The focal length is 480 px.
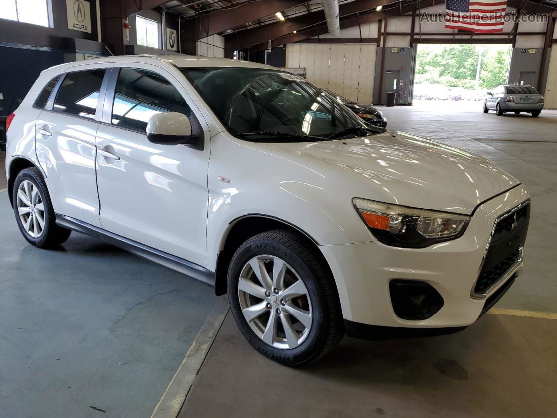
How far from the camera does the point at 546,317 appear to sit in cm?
310

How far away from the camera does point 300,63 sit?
33.6 meters

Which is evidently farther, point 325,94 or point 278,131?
point 325,94

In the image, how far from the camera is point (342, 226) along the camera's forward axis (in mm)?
2107

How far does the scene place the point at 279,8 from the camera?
19.2 m

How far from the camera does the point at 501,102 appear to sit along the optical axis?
73.3ft

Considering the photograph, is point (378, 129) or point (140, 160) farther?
point (378, 129)

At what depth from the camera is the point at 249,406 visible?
85.2 inches

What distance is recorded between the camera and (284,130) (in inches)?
113

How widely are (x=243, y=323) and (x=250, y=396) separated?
0.45m

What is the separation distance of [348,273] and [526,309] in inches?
69.3

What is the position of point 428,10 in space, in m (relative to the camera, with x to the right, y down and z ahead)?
(9.83, -13.04, 31.75)

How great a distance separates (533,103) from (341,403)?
23137 millimetres

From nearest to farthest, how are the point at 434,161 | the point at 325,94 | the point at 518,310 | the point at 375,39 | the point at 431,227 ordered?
the point at 431,227 → the point at 434,161 → the point at 518,310 → the point at 325,94 → the point at 375,39

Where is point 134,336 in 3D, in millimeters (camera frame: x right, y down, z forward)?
(-836, 736, 2716)

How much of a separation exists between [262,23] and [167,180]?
2575 cm

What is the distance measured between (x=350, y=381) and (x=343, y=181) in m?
1.01

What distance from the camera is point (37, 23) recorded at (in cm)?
1175

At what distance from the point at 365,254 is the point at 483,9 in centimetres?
2454

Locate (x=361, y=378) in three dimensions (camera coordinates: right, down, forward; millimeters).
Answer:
(420, 856, 2405)

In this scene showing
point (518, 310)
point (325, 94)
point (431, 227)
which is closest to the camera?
point (431, 227)

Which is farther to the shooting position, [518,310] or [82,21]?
[82,21]

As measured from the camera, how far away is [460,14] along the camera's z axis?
23298 mm
